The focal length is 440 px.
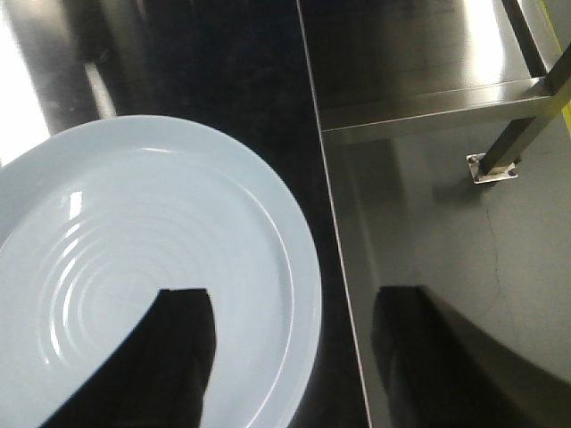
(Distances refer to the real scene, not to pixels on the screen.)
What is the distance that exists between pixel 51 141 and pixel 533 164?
1.130 meters

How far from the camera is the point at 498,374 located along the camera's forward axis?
0.076 meters

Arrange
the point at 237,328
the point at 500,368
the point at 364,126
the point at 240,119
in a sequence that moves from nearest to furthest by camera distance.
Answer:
the point at 500,368, the point at 237,328, the point at 240,119, the point at 364,126

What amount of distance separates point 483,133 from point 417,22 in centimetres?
47.1

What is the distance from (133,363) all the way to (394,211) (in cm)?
105.3

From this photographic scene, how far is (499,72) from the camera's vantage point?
2.370ft

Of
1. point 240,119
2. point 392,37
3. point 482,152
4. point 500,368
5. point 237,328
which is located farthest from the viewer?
point 482,152

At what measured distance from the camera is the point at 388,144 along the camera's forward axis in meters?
1.166

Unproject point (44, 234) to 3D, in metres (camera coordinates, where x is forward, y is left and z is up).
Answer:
(0.228, 0.123, -0.019)

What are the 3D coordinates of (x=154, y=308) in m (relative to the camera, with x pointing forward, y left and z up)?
(0.099, 0.029, -0.025)

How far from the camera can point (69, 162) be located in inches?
9.20

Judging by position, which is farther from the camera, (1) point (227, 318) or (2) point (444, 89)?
(2) point (444, 89)

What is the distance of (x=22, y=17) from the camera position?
0.972 feet

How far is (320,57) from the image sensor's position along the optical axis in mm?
781

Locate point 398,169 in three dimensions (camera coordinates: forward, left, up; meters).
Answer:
(1.133, -0.286, 0.072)

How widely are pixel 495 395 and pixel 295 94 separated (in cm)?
20.4

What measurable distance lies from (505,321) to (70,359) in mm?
967

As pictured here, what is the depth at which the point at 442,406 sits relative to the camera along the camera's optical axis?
0.073m

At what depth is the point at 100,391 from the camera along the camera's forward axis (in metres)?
0.073

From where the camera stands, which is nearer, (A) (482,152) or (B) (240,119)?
(B) (240,119)

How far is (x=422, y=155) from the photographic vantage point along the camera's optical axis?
1141 millimetres

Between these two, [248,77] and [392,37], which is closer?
[248,77]

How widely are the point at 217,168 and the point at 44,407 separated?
13.4 centimetres
